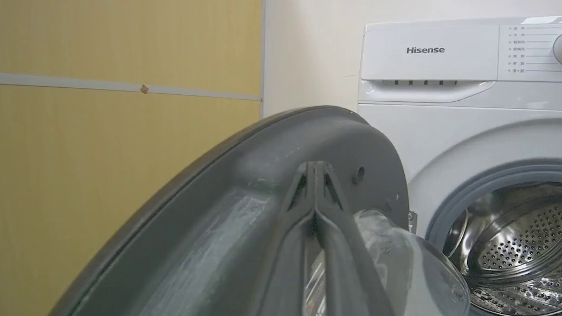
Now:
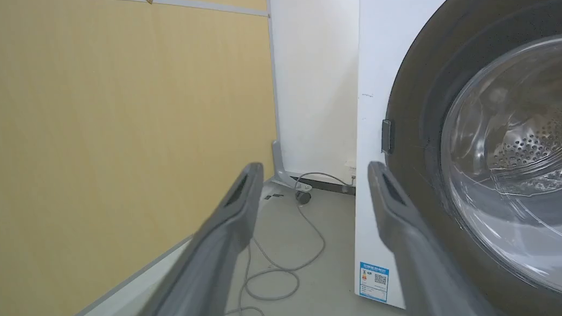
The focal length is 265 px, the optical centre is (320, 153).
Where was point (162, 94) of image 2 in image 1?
[146, 178]
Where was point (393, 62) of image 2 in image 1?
hidden
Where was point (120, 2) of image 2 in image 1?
[113, 93]
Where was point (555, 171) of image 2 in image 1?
[543, 274]
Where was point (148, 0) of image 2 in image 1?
[143, 90]
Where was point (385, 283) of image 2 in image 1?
out of view
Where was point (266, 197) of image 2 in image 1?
hidden
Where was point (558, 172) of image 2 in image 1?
[546, 274]
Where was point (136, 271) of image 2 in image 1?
out of view
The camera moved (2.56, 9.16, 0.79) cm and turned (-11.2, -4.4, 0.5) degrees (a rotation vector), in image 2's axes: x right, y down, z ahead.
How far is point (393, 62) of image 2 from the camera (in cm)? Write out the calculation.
In image 1: hidden, so can't triangulate
Estimated depth: about 44.4 cm
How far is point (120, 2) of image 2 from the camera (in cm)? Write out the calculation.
In image 1: (113, 93)
Lens distortion: too large to triangulate
Estimated depth: about 55.9 cm
